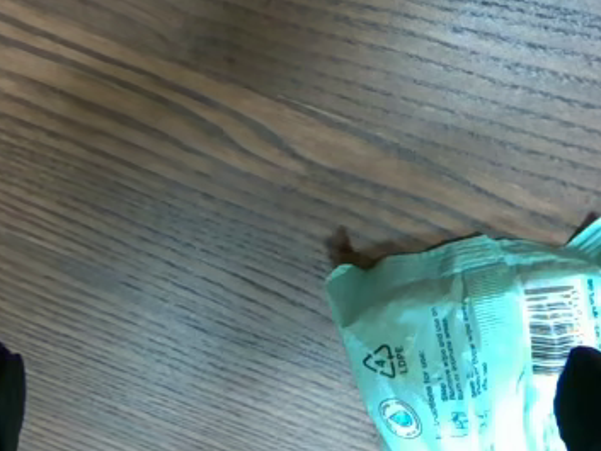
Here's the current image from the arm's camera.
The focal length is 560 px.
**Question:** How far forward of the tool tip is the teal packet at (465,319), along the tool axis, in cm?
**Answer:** 4.4

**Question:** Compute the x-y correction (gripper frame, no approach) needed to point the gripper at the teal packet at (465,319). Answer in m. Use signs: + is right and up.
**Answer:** [0.050, -0.025]

